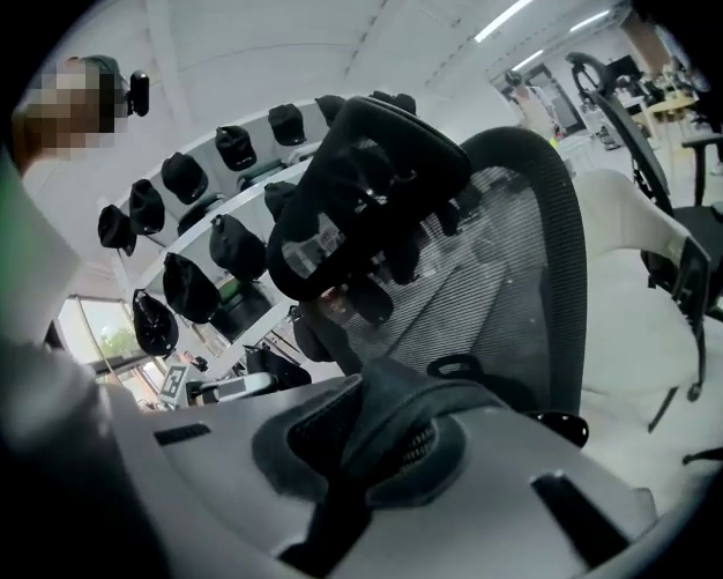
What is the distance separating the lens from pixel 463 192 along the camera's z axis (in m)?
0.158

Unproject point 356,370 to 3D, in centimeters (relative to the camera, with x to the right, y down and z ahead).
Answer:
(-1.3, 19.3, 39.4)

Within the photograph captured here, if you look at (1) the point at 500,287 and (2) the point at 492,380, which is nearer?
(1) the point at 500,287

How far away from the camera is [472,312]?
0.207 meters

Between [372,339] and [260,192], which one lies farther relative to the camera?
[260,192]

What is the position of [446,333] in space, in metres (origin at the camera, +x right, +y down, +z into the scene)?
(0.126, 0.065, 0.240)

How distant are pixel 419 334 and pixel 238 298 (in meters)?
0.761

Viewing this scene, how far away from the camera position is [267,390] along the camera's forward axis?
20.3cm

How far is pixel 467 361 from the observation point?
0.229 m

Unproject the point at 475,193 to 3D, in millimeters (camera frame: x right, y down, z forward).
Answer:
(122, -104, 154)

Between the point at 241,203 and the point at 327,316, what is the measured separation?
1.795ft

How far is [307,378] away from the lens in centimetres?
55.8

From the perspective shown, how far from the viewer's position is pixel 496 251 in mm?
166

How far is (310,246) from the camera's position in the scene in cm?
29.4

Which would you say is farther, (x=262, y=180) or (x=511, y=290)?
(x=262, y=180)

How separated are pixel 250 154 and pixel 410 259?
0.799 metres

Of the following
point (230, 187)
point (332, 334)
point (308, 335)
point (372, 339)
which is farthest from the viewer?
point (230, 187)

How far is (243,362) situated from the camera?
508 millimetres

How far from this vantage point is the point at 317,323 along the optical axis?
423 mm

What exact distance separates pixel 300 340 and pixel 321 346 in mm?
76

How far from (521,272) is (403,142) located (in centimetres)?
17.8

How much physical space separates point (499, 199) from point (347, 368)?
0.434m

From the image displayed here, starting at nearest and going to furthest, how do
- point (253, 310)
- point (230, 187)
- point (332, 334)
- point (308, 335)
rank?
point (332, 334) < point (308, 335) < point (253, 310) < point (230, 187)
